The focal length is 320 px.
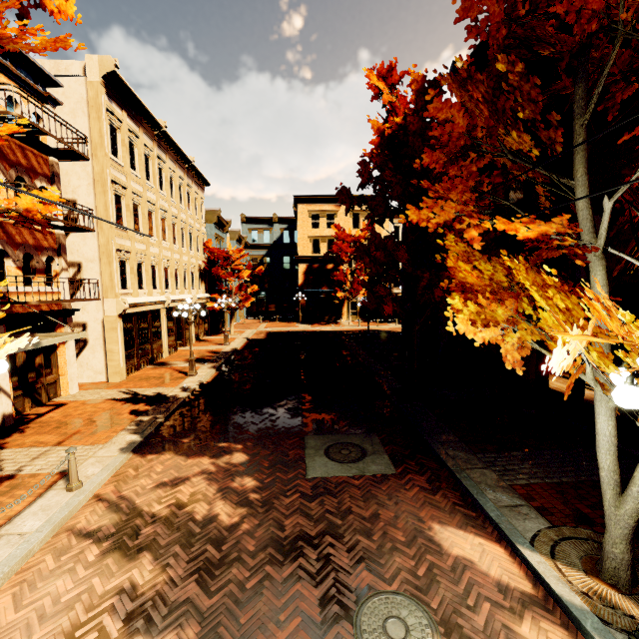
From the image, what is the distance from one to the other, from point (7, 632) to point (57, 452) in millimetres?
4994

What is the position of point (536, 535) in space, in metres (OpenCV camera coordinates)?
(3.54, 3.53, 5.21)

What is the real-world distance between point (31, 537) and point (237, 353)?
15790 mm

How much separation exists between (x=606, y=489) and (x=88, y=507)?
8.78 m

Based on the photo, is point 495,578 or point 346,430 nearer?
point 495,578

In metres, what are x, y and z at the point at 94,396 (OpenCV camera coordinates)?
(-8.72, 3.00, 12.37)

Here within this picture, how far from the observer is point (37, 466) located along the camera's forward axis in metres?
7.47

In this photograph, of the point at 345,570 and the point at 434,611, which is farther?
the point at 345,570

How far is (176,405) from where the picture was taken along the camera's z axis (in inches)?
444

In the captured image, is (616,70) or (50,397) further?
(50,397)

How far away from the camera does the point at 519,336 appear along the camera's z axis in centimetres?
447

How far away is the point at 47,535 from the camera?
17.8ft

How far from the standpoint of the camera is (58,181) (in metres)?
12.1

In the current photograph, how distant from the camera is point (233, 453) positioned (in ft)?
27.0

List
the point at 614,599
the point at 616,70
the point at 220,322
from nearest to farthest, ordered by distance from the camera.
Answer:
the point at 614,599 < the point at 616,70 < the point at 220,322

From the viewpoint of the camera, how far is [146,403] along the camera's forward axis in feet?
38.1

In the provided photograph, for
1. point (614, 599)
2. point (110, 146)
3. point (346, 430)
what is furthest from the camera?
point (110, 146)

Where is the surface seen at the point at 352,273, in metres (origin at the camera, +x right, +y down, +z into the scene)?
(3.55, -4.93, 33.91)

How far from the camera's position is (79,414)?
35.0 feet

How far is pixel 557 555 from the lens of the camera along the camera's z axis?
4.82 meters

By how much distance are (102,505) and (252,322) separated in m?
34.4

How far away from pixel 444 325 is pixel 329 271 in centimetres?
2384

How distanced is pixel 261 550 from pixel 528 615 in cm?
379
